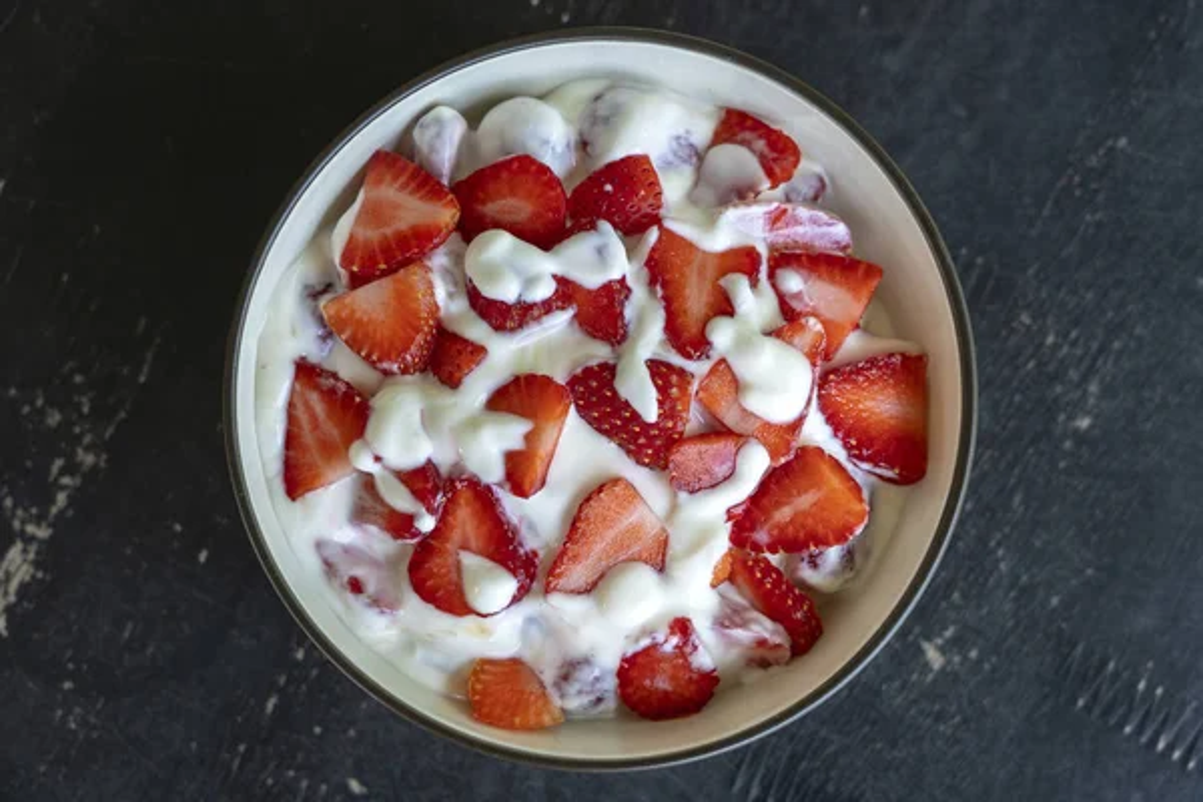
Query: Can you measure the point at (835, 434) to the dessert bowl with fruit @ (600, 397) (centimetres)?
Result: ~5.4 cm
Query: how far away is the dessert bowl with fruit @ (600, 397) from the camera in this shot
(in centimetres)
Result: ~40.0 cm
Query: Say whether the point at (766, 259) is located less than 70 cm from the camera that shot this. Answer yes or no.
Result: yes
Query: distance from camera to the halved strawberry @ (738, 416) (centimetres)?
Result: ~40.3 cm
